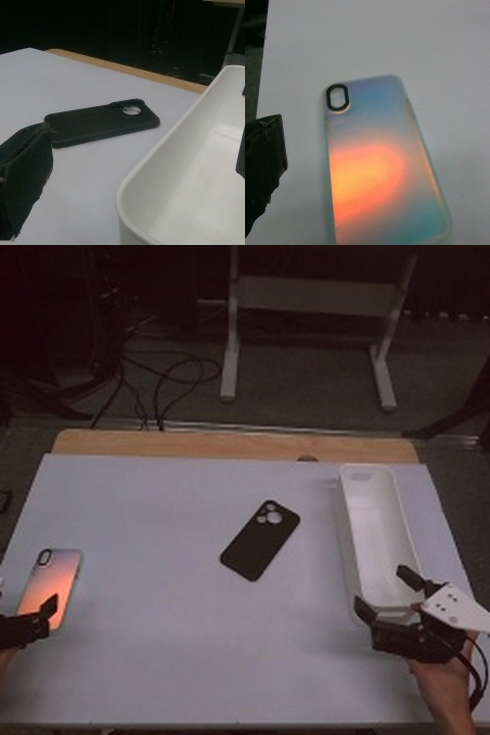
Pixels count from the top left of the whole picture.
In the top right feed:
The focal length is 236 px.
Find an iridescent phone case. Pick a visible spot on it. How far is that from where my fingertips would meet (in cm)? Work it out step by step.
Where the fingertips would meet: pixel (399, 131), depth ~ 11.4 cm
Iridescent phone case: pixel (377, 165), depth ~ 17.9 cm
Forward = object depth - fingertip depth = 17.9 - 11.4 = 6.5 cm
Right of the fingertips ~ -1.1 cm
Down from the fingertips ~ 3.0 cm
Straight-line distance = sqrt(forward**2 + right**2 + down**2) = sqrt(6.5**2 + (-1.1)**2 + 3.0**2) = 7.2 cm
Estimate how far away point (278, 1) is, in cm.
33.2
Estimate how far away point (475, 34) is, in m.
0.28
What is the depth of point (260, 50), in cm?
127.3
